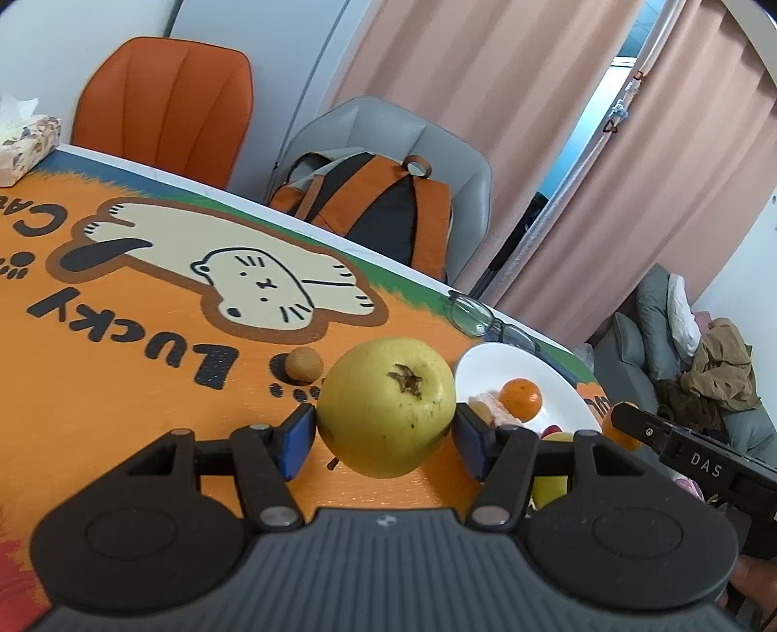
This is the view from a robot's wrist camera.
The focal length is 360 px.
The width across the large yellow fruit at <387, 400> works out to 5.5 cm.
The segment joining the brown fruit at <303, 365> and the plate at <489, 365> has a length of 18.0 cm.
